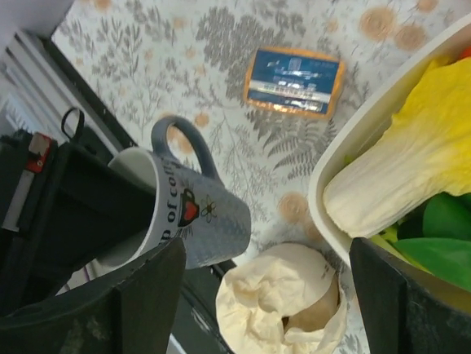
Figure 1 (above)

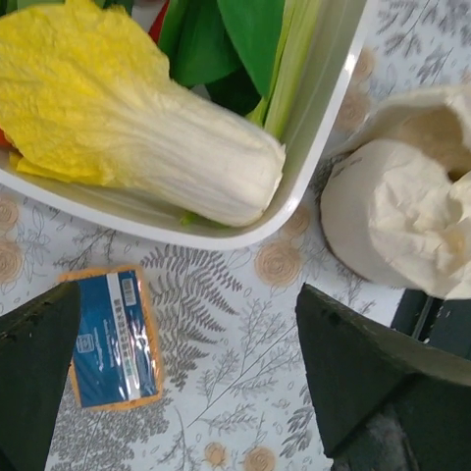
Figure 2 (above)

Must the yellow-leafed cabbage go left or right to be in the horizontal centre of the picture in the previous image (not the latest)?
left
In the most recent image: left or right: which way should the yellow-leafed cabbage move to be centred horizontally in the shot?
right
